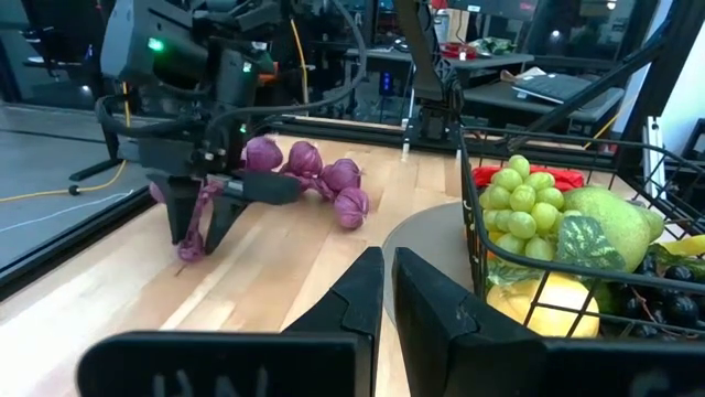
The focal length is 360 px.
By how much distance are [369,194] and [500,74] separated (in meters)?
1.15

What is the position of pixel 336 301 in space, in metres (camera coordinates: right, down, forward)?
(-0.004, 0.020, 0.069)

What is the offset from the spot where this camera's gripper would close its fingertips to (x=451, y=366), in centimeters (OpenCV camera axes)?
(0.5, 0.8, -5.3)

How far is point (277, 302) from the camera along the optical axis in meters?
0.34

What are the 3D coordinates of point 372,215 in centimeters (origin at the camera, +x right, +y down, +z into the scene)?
(2.5, 2.3, 51.3)

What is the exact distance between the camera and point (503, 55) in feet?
5.16

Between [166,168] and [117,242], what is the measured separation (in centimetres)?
16.6

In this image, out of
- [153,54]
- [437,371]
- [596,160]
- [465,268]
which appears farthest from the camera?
[596,160]

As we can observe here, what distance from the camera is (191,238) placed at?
37.3cm

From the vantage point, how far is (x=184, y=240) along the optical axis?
1.223 ft

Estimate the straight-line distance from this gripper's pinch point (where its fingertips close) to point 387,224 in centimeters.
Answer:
38.7

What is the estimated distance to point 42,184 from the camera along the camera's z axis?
2246mm

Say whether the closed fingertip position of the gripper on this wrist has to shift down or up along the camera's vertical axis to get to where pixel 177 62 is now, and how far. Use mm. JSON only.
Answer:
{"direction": "up", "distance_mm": 131}

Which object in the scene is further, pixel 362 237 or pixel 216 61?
pixel 362 237

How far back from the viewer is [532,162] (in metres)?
0.71

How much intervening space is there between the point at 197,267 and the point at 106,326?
0.10m

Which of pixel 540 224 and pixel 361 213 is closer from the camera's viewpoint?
pixel 540 224

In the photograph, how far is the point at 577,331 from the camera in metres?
0.25

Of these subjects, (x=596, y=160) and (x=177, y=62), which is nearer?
(x=177, y=62)

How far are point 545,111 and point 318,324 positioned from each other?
1.06 metres

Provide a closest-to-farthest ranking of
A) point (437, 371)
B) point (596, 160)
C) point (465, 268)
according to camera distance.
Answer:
point (437, 371)
point (465, 268)
point (596, 160)

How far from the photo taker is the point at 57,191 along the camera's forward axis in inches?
87.27

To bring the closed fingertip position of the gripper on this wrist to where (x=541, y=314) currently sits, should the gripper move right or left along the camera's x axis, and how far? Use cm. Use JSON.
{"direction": "right", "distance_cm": 12.4}

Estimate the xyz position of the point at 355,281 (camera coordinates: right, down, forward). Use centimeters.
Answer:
(0.0, 1.8, 7.8)

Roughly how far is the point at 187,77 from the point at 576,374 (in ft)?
1.10

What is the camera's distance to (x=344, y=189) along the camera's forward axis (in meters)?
0.45

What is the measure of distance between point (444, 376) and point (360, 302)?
0.02 meters
